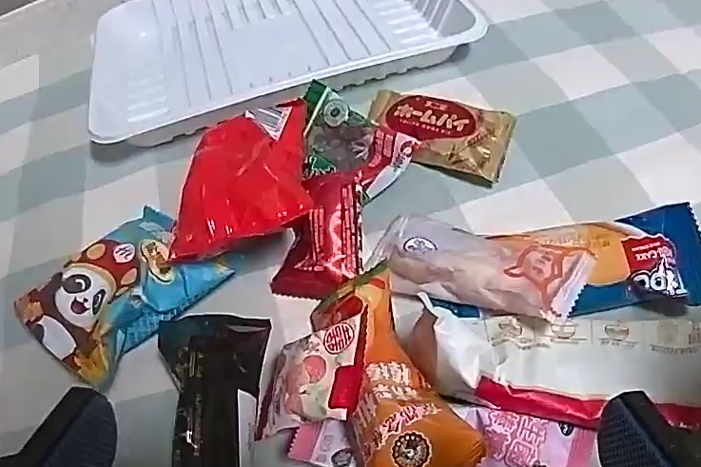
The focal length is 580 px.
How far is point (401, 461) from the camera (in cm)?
20.7
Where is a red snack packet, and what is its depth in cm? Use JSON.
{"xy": [243, 188], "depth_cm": 31.1}
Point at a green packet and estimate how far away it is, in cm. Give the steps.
Location: (355, 145)
Endpoints: (306, 126), (394, 178)
Apparent size = √((394 − 306)² + (178 − 126)²) = 102 px
True size ≈ 6.5 cm
Depth = focal length × true size / apparent size = 580 × 6.5 / 102 = 37.0 cm
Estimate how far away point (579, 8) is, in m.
0.48
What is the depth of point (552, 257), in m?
0.27
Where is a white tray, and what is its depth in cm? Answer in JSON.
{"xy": [350, 12], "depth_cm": 51.4}
